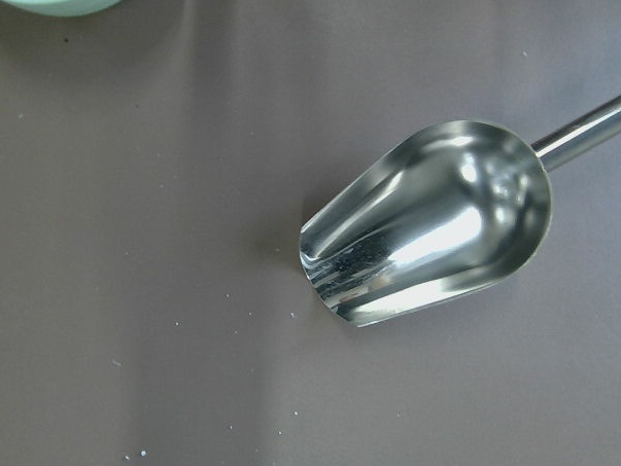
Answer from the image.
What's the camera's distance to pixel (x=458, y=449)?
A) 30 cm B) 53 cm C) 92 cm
A) 30 cm
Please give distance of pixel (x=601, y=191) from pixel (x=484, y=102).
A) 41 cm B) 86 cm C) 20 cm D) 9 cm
D) 9 cm
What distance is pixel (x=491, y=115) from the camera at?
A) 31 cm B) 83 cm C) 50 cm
A) 31 cm
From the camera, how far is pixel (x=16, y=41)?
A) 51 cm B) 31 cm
B) 31 cm
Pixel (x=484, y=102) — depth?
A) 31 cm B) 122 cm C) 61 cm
A) 31 cm
